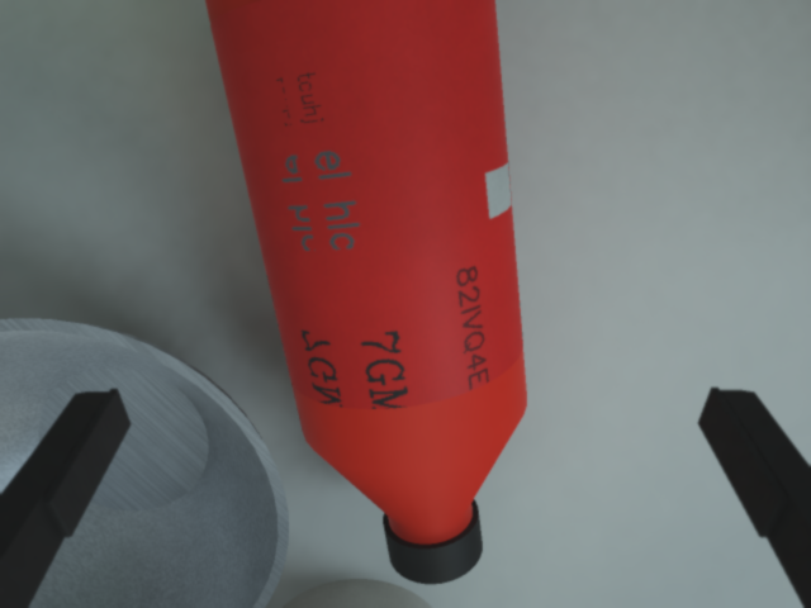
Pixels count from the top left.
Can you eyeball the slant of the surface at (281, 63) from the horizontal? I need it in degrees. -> 27
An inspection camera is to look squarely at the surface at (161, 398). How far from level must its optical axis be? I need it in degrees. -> 90
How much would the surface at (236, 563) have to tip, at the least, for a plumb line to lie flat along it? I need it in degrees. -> 34
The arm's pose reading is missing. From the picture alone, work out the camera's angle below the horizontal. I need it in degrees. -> 71
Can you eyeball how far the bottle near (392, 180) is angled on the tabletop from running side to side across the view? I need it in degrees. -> 82
